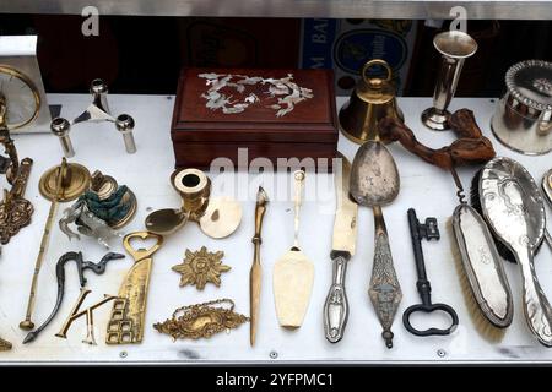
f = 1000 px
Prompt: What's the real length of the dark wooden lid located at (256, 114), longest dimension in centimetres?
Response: 18.7

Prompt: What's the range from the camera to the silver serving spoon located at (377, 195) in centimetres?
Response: 116.2

